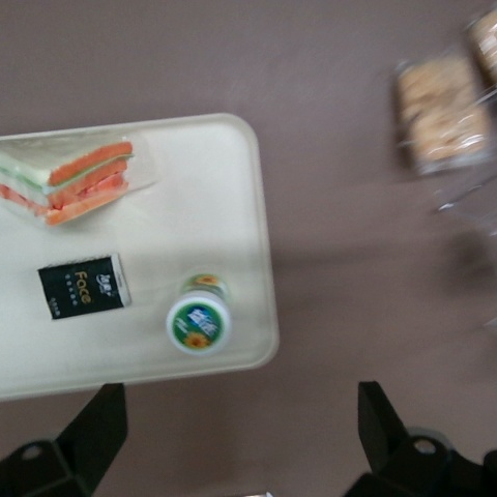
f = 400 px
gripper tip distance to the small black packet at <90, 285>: 11 inches
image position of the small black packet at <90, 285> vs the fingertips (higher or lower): higher
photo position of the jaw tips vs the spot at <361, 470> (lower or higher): higher
